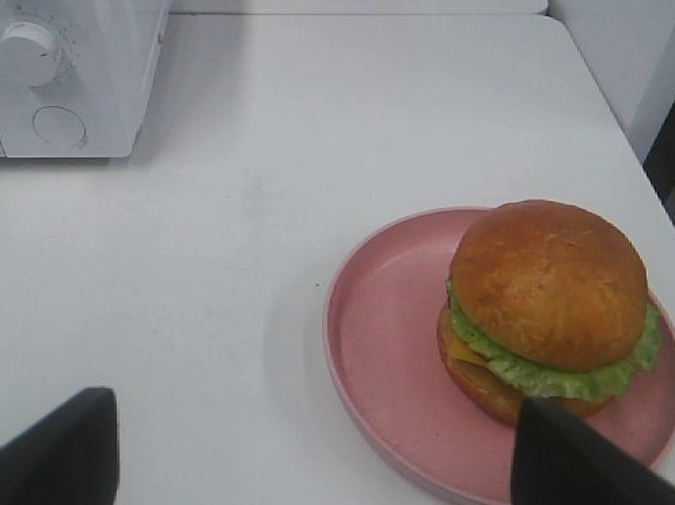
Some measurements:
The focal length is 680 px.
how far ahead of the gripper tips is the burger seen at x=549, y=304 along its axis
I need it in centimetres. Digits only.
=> 20.2
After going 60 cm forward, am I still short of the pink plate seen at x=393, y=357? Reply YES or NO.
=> NO
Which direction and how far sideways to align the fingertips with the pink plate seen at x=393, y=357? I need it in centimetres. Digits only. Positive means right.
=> +4.8
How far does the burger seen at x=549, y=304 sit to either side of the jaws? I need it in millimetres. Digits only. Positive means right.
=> +115
